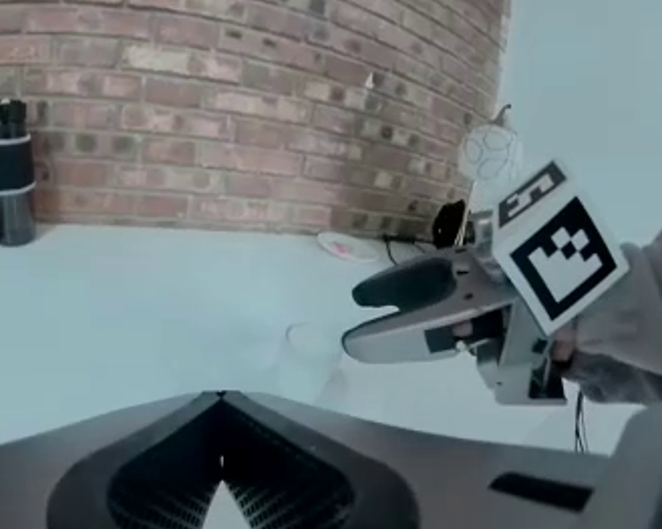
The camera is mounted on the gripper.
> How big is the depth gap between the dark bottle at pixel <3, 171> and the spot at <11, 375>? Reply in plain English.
The gap is 9.1 centimetres.
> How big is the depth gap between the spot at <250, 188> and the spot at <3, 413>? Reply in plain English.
The gap is 49.9 centimetres.
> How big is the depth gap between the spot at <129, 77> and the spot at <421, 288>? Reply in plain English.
The gap is 11.3 centimetres.
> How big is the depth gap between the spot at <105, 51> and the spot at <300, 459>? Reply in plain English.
The gap is 29.2 centimetres.
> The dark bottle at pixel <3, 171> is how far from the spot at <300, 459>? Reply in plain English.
Roughly 54.9 centimetres in a straight line.
